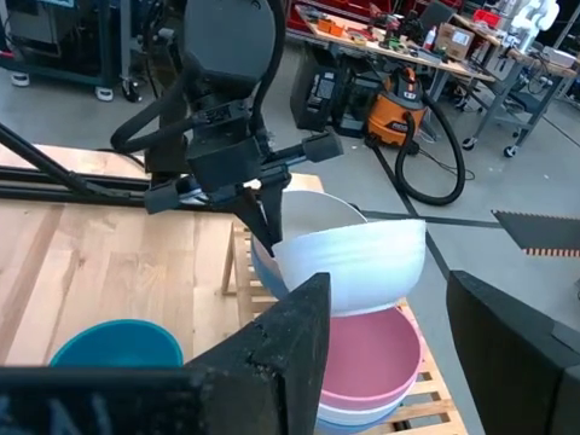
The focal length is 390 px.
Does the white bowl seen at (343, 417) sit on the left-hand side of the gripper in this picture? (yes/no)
yes
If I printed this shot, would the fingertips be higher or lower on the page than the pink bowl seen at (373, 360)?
higher
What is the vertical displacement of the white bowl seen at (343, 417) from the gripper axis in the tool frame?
down 23.0 cm
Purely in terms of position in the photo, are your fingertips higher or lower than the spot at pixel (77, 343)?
higher
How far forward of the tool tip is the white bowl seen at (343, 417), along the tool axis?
16.6 cm
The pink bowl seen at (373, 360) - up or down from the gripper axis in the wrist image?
down
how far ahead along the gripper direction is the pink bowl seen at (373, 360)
23.4 cm
